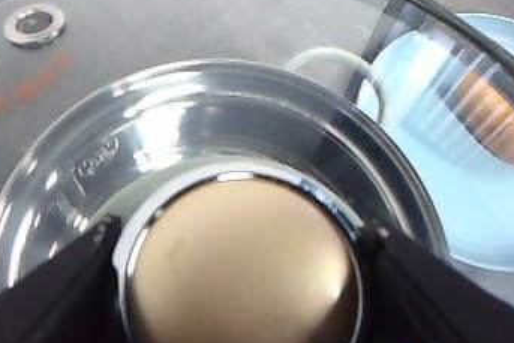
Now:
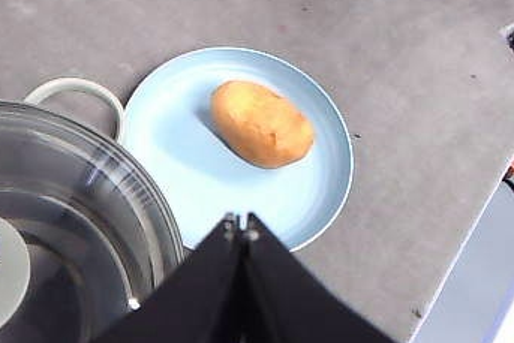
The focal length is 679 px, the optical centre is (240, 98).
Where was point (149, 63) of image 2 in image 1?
[390, 25]
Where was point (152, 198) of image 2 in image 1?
[421, 197]
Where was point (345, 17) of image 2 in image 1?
out of view
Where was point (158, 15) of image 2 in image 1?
out of view
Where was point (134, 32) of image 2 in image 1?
out of view
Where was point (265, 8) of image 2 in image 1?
out of view
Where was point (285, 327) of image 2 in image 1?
on the gripper
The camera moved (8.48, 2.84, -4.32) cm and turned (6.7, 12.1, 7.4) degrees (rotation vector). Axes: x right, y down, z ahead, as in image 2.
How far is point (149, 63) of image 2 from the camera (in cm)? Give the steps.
Same point in image 1: (390, 25)
Lens distortion: small
Without the rotation = (390, 25) rotated by (-6.7, -12.1, -7.4) degrees = (239, 96)
Parallax in x = 239 - 149 = 90 px
Pixels from centre = 239 - 240 = -1 px
Depth = (focal length * move right - pixels from centre * move ahead) / parallax = (679 * 8.48 - (-1) * (-4.32)) / 90 = (5757.92 - 4.32) / 90 = 5753.6 / 90 = 63.9 cm
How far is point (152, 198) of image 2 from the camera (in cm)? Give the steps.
Same point in image 1: (421, 197)
Lens distortion: small
Without the rotation = (421, 197) rotated by (-6.7, -12.1, -7.4) degrees = (292, 260)
Parallax in x = 292 - 152 = 140 px
Pixels from centre = 292 - 240 = 52 px
Depth = (focal length * move right - pixels from centre * move ahead) / parallax = (679 * 8.48 - 52 * (-4.32)) / 140 = (5757.92 - (-224.64)) / 140 = 5982.56 / 140 = 42.7 cm
